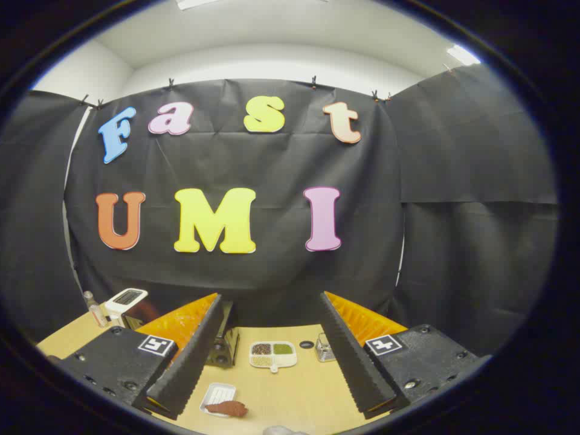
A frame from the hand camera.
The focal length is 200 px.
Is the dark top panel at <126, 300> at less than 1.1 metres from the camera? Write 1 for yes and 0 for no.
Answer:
1
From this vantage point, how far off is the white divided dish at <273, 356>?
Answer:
0.485 metres
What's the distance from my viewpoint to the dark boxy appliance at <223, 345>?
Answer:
0.387 metres
